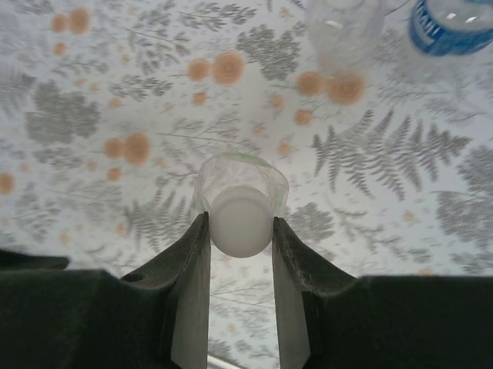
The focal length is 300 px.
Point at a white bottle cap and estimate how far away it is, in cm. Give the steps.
Location: (240, 224)
Edge pixels: (209, 221), (273, 221)
Apparent span = 273 − 209 = 64 px
Physical span ≈ 2.9 cm
Distance = focal length × physical span / apparent span = 300 × 2.9 / 64 = 13.6 cm
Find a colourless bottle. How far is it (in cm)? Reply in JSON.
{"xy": [343, 31], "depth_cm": 33.8}
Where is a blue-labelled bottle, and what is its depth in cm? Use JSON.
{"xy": [454, 23], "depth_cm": 20.5}
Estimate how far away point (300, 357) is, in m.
0.029
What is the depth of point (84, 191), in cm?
46.9
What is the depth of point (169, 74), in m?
0.411
